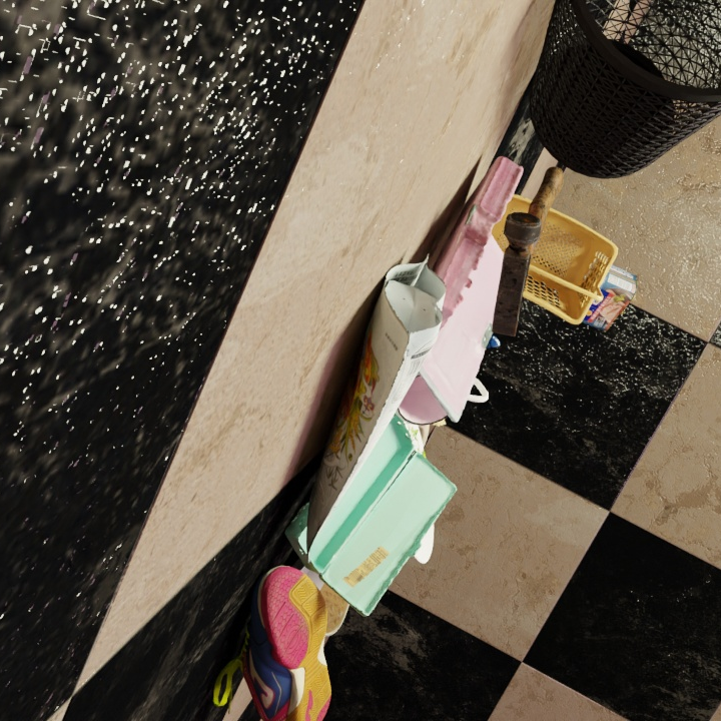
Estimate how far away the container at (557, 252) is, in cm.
125.2
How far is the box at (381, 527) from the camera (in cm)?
98.1
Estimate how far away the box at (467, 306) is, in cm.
91.7
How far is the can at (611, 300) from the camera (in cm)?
131.5
